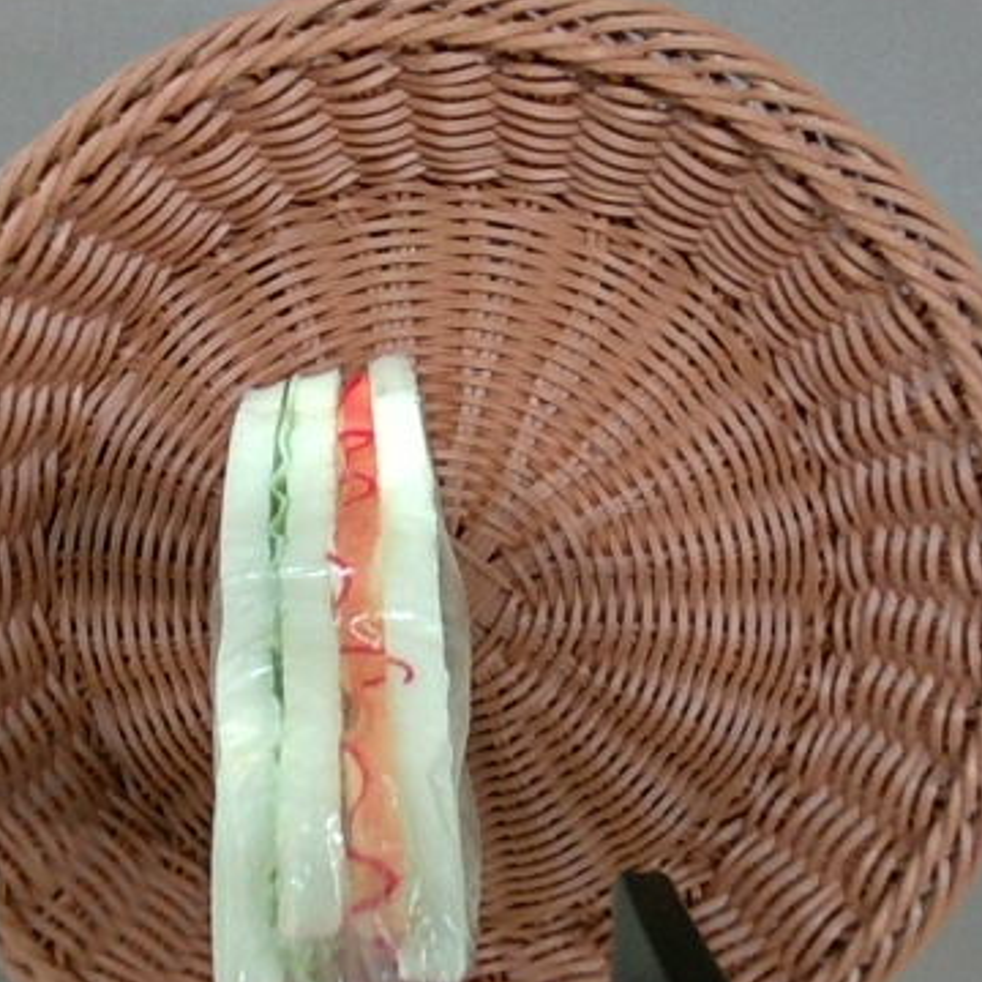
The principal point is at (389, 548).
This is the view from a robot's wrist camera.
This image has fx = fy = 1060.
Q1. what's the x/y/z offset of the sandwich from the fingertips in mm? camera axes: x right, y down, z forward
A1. (3, -22, 50)

